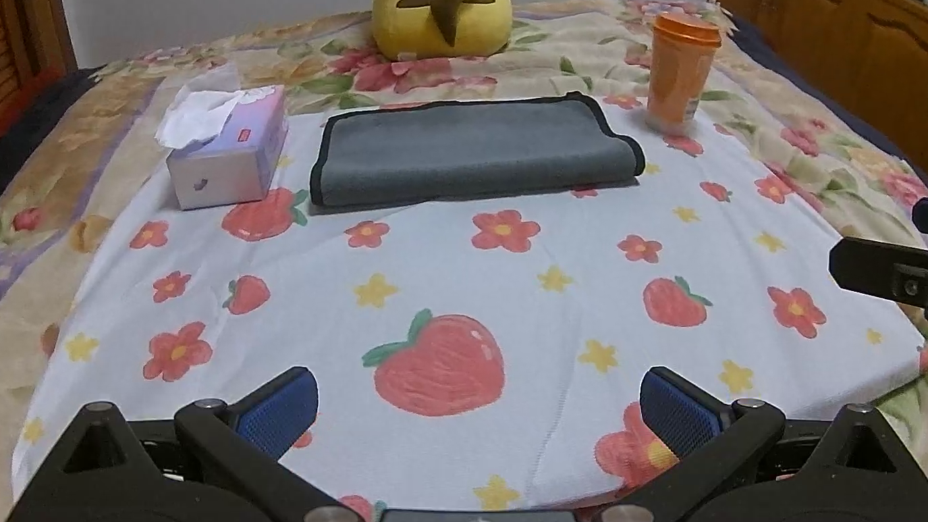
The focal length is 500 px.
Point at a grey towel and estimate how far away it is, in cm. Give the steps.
Pixel: (475, 157)
Endpoints: (313, 164), (627, 135)
Size in the image = sqrt((627 - 313)^2 + (164 - 135)^2) = 315 px
Physical size: about 30.6 cm
Depth = focal length * physical size / size in the image = 500 * 30.6 / 315 = 48.6 cm
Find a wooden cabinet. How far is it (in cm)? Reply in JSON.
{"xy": [883, 59], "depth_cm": 101.1}
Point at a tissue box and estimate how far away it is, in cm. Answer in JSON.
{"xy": [229, 153], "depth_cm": 39.3}
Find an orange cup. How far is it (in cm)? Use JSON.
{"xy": [681, 75], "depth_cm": 50.5}
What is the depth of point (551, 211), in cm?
42.4
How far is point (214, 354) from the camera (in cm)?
29.0
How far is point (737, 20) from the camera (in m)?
1.024
